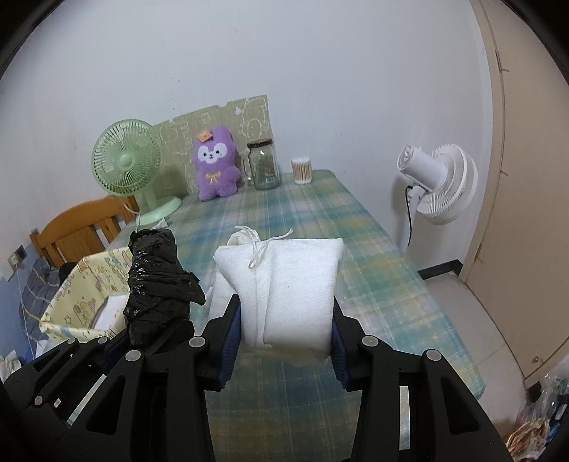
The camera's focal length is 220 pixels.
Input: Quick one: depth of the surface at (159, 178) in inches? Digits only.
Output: 26.3
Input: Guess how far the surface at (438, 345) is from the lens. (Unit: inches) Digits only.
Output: 6.9
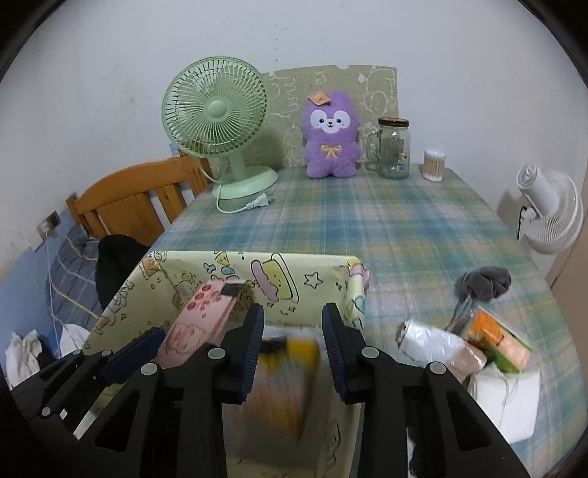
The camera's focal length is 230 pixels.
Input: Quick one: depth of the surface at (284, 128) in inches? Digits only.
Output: 21.3
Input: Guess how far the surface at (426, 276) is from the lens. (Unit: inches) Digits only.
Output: 9.6
